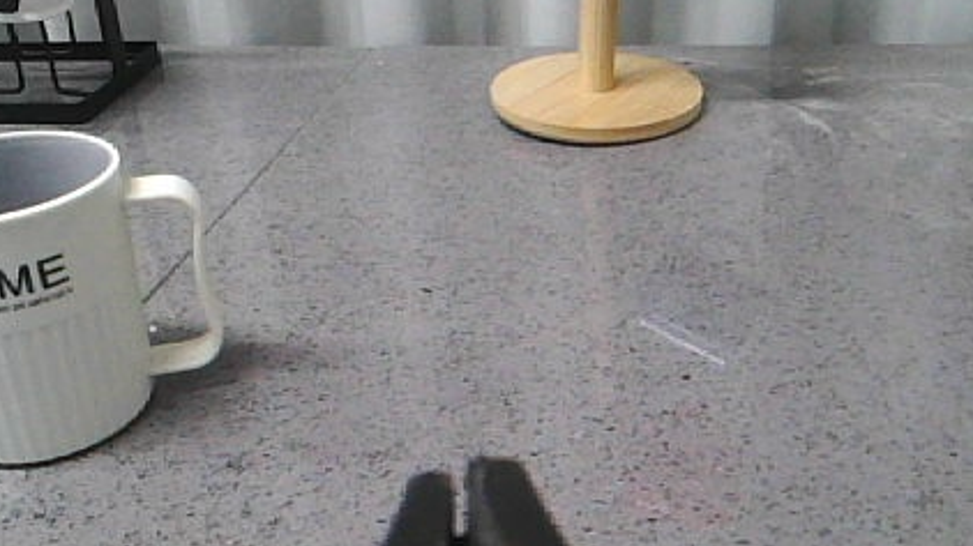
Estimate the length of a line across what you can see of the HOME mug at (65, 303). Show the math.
Actual size ≈ 11.4 cm
Endpoints: (4, 134), (112, 431)
Size in pixels = √((112 − 4)² + (431 − 134)²) = 316 px
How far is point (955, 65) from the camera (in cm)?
71.9
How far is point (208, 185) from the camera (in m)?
0.614
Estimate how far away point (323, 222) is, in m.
0.564
